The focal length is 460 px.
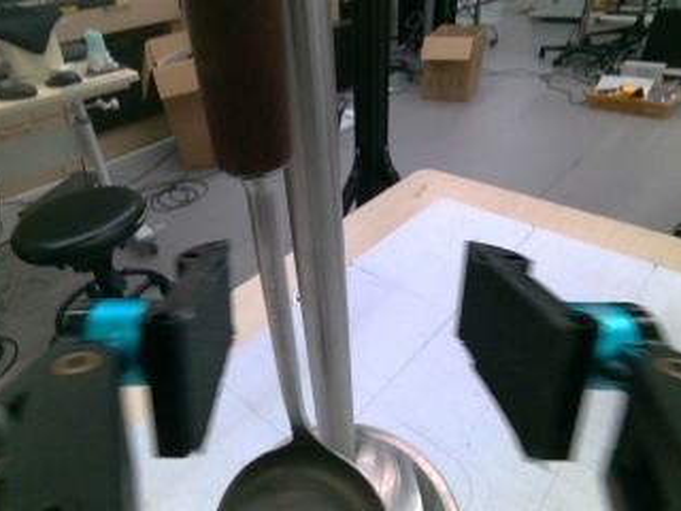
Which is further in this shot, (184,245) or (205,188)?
(205,188)

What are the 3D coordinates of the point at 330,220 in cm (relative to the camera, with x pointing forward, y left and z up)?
(15.4, 0.4, 1.2)

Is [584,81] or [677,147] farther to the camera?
[584,81]

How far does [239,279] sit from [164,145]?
143.1 centimetres

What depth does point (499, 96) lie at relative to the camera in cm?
297.7

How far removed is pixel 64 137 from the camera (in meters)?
1.69

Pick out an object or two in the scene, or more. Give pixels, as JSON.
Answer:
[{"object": "hanging ladle", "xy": [277, 320]}]

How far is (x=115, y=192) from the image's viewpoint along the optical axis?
3.742 ft

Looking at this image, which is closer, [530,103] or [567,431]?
[567,431]

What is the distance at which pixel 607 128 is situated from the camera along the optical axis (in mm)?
2463

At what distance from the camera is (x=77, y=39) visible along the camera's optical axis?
81.61 inches

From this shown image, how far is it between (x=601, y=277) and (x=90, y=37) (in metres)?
1.52

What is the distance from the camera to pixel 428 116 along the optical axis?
2779 mm

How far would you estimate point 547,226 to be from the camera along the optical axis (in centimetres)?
59.7

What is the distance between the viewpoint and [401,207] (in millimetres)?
656

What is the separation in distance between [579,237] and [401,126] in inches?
86.77

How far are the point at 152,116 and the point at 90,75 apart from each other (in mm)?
1281

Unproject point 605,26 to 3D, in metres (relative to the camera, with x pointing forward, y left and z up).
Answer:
(3.978, -2.174, 1.890)
